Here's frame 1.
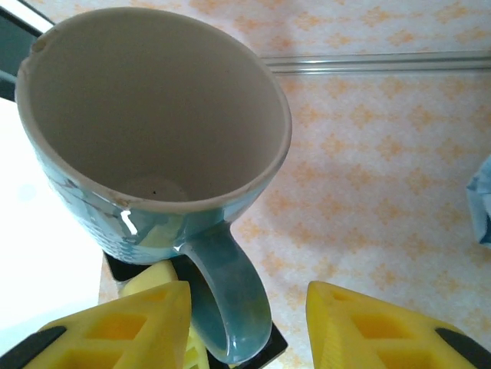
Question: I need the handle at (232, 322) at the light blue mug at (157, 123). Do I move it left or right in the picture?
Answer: left

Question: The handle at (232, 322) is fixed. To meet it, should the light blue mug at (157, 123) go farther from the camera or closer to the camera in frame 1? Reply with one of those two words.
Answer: closer

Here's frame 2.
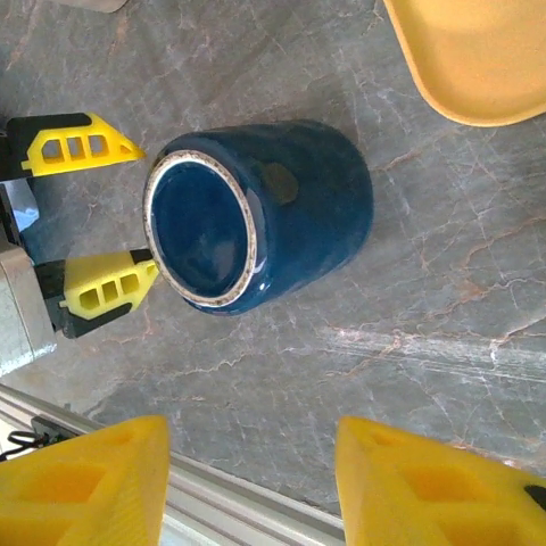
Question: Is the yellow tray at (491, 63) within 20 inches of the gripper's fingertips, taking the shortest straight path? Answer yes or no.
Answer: yes

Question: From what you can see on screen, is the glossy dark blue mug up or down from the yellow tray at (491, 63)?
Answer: down

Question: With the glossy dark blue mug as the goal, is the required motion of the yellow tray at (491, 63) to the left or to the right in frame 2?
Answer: left

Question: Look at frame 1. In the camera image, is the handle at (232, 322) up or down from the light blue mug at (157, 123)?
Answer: down

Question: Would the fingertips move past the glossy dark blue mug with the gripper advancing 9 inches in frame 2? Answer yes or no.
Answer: yes

